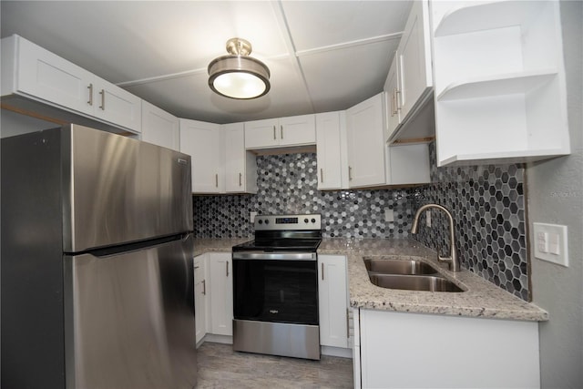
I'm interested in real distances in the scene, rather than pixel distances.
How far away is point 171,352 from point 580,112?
1.99 meters

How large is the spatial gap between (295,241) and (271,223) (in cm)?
39

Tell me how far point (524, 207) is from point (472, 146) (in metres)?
0.31

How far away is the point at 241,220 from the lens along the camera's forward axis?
269 cm

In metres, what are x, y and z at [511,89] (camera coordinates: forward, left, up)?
(0.76, -0.73, 0.35)

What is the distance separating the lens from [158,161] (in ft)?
4.17

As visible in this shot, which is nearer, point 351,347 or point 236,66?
point 236,66

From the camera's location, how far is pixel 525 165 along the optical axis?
0.84 metres

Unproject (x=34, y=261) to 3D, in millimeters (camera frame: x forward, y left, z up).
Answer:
(945, 1062, -275)

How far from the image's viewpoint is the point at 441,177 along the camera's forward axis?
5.22ft

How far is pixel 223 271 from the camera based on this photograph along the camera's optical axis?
2057 millimetres

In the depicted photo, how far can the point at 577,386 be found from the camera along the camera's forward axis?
2.14 ft

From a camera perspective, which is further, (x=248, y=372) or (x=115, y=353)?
(x=248, y=372)

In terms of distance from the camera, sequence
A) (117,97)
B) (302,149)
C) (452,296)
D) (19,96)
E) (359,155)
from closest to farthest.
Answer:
(452,296)
(19,96)
(117,97)
(359,155)
(302,149)

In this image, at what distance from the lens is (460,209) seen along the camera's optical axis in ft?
4.39

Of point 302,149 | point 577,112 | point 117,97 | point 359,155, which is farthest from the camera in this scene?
point 302,149

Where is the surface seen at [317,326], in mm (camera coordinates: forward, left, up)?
(1828, -207, -1055)

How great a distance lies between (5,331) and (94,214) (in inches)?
26.6

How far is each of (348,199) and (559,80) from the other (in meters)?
1.79

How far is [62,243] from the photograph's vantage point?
90cm

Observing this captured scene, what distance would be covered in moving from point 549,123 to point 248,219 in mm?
2418

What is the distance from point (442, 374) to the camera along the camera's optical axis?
84cm

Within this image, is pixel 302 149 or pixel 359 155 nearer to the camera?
pixel 359 155
